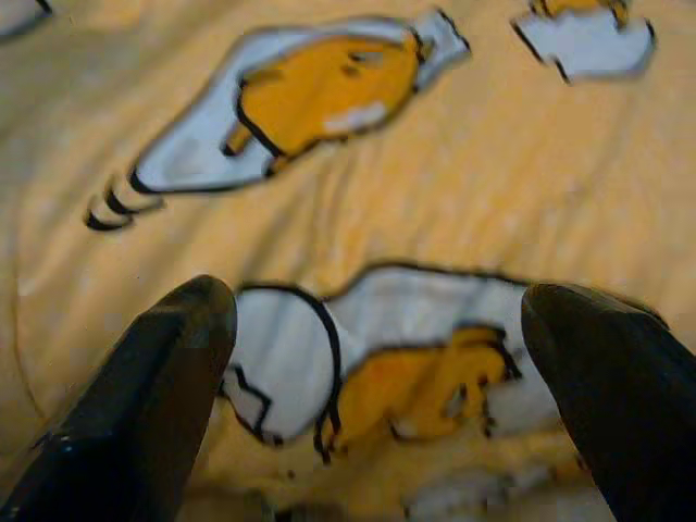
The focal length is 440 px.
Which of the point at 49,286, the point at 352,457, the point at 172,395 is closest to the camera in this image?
the point at 172,395

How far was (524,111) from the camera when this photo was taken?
313mm

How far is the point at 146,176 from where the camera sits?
0.816 feet

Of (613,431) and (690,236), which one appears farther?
(690,236)

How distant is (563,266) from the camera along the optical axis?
272 mm

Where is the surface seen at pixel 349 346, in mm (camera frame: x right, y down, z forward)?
(2, 52, 262)

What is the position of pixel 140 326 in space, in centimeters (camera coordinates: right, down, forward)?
(-3.4, 1.1, 7.4)

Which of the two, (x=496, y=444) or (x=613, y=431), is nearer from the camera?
(x=613, y=431)

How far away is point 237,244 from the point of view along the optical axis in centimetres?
24.6

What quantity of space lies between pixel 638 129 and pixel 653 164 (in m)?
0.031

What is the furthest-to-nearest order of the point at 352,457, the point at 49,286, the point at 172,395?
the point at 352,457 → the point at 49,286 → the point at 172,395

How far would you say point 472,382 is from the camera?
11.04 inches

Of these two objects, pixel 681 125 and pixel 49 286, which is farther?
pixel 681 125

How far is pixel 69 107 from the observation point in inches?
10.41

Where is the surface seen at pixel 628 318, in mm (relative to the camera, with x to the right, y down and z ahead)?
(47, 10, 74)

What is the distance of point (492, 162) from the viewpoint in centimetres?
28.8

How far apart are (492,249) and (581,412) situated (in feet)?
0.631

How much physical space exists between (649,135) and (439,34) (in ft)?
0.561

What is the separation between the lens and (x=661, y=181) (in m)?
0.297

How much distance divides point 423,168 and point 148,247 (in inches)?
6.62

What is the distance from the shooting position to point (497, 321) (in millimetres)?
268

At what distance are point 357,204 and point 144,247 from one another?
0.121 m

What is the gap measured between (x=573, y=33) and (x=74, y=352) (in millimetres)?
433
